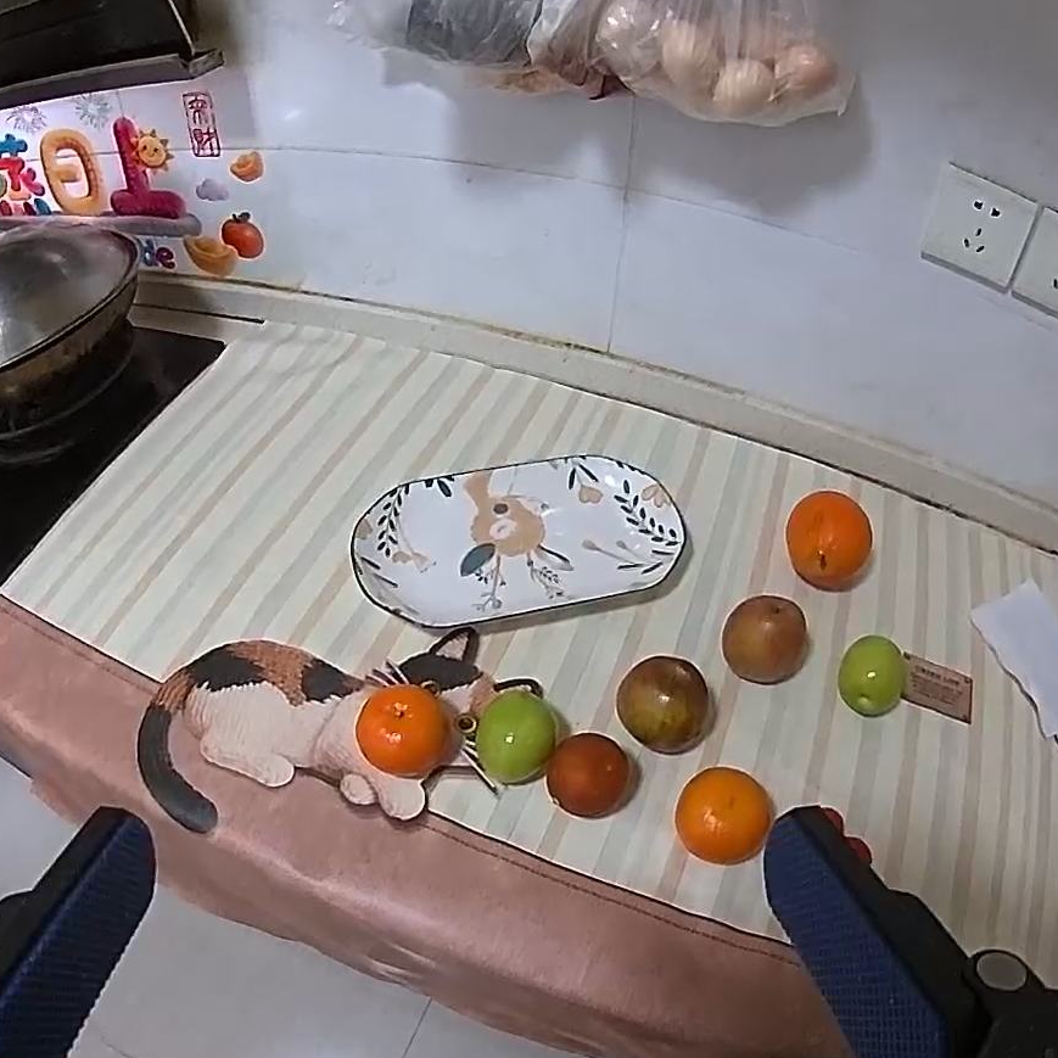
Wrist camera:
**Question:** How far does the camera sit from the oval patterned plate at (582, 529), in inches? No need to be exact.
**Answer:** 25 in

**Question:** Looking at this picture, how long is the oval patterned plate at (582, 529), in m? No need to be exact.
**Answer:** 0.28 m

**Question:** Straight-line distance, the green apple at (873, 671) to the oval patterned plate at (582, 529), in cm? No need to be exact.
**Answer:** 27 cm

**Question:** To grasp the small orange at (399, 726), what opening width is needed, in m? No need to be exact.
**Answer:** 0.06 m

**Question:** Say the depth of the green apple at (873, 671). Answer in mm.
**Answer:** 500 mm

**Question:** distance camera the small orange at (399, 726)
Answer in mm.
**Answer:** 487 mm

